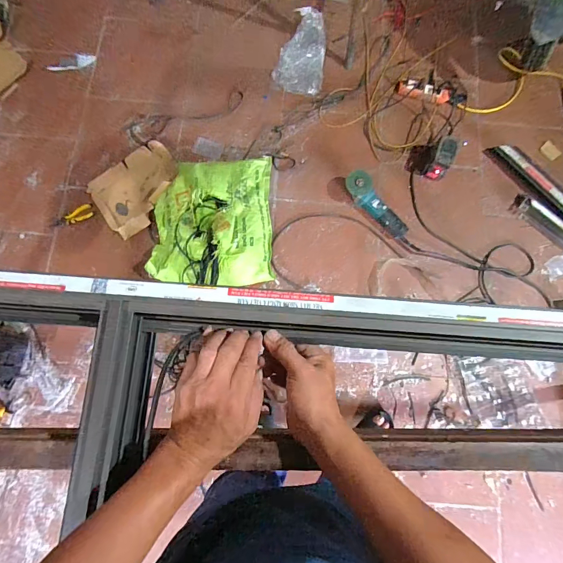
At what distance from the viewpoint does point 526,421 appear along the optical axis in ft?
4.053

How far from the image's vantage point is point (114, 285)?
41.7cm

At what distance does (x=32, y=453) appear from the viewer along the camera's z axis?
0.416m

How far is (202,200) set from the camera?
1323 mm

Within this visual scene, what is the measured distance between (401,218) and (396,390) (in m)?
0.619

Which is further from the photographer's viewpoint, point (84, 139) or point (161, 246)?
point (84, 139)

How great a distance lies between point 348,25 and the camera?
4.700ft

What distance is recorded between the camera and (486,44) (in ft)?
4.912

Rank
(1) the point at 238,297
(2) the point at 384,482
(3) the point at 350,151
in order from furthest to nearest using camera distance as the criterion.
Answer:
(3) the point at 350,151 → (1) the point at 238,297 → (2) the point at 384,482

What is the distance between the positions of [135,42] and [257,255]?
1.101 meters

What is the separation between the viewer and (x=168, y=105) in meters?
1.488

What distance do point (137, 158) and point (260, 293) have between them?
1.213 meters

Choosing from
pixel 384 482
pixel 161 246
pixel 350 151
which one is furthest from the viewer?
pixel 350 151

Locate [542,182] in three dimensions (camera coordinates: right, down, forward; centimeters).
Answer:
(93.4, -35.6, 132.6)

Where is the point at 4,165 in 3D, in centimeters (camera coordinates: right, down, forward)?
(-107.5, -45.1, 140.6)

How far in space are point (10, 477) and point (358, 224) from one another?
1.429 metres

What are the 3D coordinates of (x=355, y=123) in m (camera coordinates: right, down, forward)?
(0.291, -0.625, 1.448)

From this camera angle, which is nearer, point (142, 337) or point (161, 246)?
point (142, 337)

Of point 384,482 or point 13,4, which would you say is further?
point 13,4

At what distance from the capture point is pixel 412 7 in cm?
156.4

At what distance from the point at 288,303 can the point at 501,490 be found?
1.235m

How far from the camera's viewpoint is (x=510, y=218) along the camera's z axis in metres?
1.367

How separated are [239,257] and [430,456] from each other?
933mm
